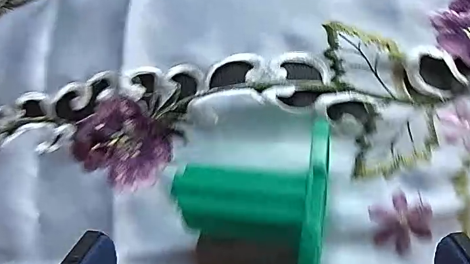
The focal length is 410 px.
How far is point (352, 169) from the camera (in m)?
0.18
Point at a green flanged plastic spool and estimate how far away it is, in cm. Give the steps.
Position in the image: (224, 203)
Edge pixels: (176, 204), (325, 212)
Size in the image = sqrt((325 - 176)^2 + (212 - 204)^2) = 149 px
Physical size: about 5.6 cm
Distance from the camera = focal length * physical size / size in the image = 410 * 5.6 / 149 = 15.4 cm
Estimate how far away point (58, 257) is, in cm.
17.1
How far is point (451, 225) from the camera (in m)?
0.16
